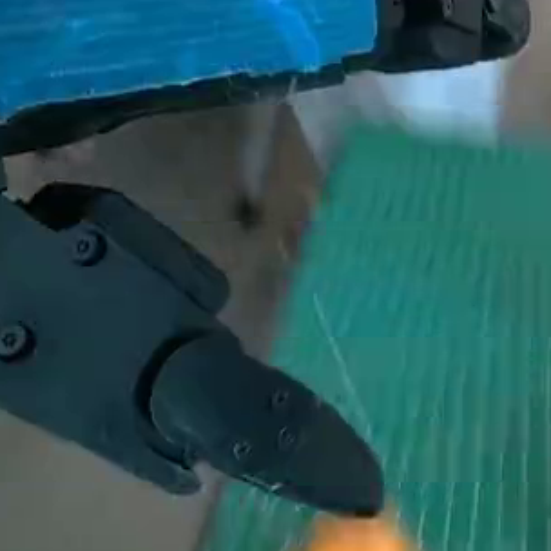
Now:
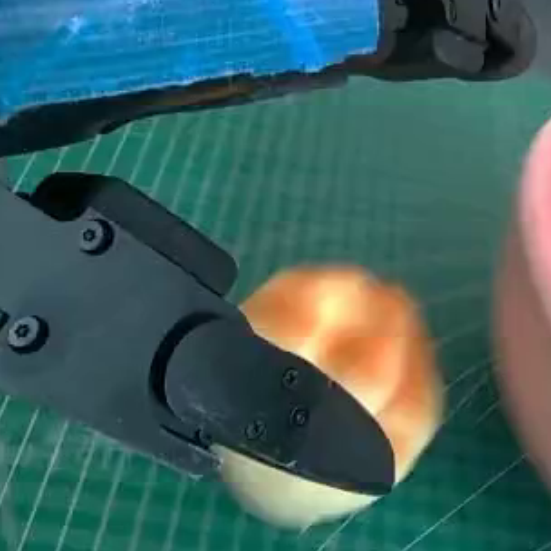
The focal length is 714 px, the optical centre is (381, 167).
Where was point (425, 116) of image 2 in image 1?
out of view
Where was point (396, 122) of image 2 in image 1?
out of view
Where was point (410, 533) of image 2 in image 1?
out of view
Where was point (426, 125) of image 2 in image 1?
out of view
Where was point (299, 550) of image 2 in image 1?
out of view
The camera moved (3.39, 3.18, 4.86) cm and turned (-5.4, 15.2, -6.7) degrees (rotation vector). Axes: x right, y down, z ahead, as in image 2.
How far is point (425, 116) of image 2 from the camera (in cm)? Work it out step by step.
Match in image 1: out of view, so can't triangulate
Estimated depth ≈ 37.5 cm
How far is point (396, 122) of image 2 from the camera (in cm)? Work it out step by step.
Match in image 1: out of view, so can't triangulate
Estimated depth ≈ 36.4 cm
